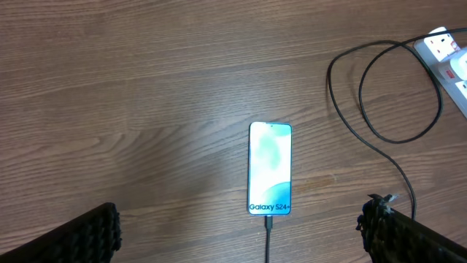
Prompt: Is the width of the phone above 40 mm?
Response: yes

